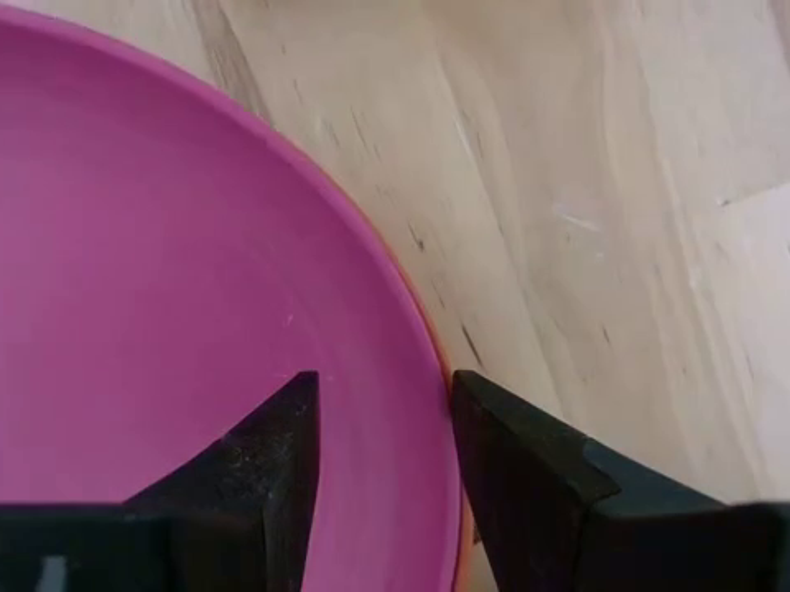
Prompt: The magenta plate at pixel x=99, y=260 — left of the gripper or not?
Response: Yes.

